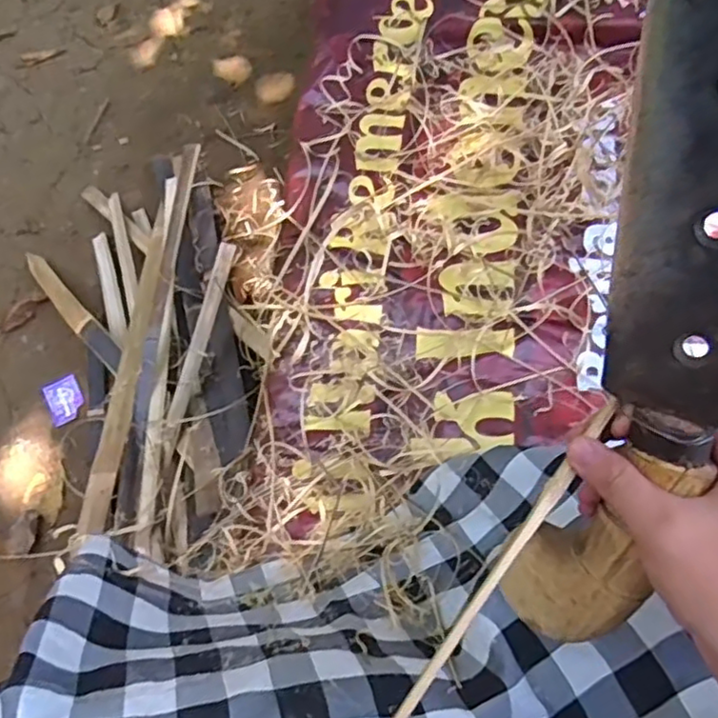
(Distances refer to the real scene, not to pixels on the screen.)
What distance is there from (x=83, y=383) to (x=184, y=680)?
2.791ft

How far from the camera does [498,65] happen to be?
821 millimetres

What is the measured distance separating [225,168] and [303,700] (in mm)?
1126

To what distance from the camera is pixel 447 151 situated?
0.78 m

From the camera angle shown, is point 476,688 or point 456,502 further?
point 456,502

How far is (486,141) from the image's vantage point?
783 millimetres

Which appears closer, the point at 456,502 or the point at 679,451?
the point at 679,451

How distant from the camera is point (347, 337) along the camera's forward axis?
27.15 inches

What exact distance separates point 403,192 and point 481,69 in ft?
0.68

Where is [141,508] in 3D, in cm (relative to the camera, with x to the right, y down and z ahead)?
(-29.4, 20.1, 87.9)

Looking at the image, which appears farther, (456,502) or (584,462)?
(456,502)

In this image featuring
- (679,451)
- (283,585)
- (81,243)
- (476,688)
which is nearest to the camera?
(679,451)

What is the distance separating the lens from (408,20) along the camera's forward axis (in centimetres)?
83.0

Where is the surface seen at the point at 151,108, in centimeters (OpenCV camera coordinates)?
(-44.1, -53.4, 138.6)

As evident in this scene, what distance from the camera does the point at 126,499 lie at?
0.95 meters

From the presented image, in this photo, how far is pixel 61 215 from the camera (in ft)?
4.20

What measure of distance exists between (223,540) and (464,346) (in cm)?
30.4

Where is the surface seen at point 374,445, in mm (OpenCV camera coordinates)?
(16, 86, 653)

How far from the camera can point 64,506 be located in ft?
3.51

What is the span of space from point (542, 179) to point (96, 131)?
3.319ft

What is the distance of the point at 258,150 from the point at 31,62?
1.853 ft

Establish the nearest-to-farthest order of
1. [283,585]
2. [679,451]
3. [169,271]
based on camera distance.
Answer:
[679,451] < [283,585] < [169,271]

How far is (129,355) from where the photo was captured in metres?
1.01
